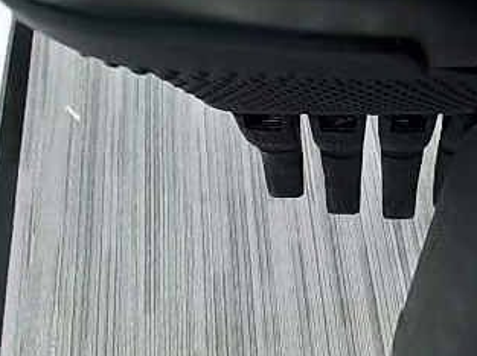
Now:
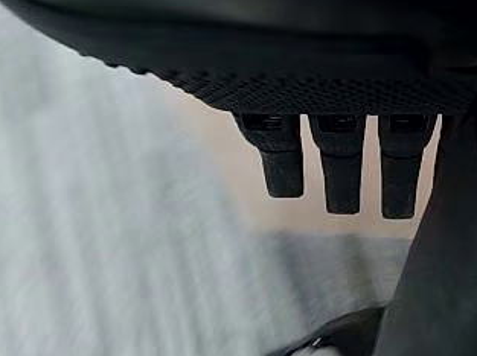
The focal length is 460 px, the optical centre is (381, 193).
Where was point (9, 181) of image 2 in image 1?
[316, 254]
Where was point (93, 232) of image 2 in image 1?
[391, 303]
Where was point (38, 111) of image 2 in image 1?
hidden
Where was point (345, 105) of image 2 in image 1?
on the gripper
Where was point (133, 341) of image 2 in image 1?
out of view
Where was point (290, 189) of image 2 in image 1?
on the gripper
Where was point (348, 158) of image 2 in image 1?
on the gripper
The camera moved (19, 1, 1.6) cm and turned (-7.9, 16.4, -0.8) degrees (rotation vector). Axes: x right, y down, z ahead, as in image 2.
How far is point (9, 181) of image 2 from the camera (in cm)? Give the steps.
Match in image 1: (316, 254)
Lens distortion: small
Corrected for the turn = (316, 254) rotated by (7.9, -16.4, 0.8) degrees = (173, 190)
Disparity in x = 173 - 9 = 164 px
Pixels from centre = 173 - 381 = -208 px
Depth = (focal length · move right - pixels from centre · move ahead) / disparity = (460 · 19 - (-208) · 1.6) / 164 = (8740 - (-332.8)) / 164 = 9072.8 / 164 = 55.3 cm
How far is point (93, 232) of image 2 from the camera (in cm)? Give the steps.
Match in image 1: (391, 303)
Lens distortion: small
Corrected for the turn = (391, 303) rotated by (7.9, -16.4, 0.8) degrees = (256, 239)
Disparity in x = 256 - 93 = 163 px
Pixels from centre = 256 - 381 = -125 px
Depth = (focal length · move right - pixels from centre · move ahead) / disparity = (460 · 19 - (-125) · 1.6) / 163 = (8740 - (-200)) / 163 = 8940 / 163 = 54.8 cm
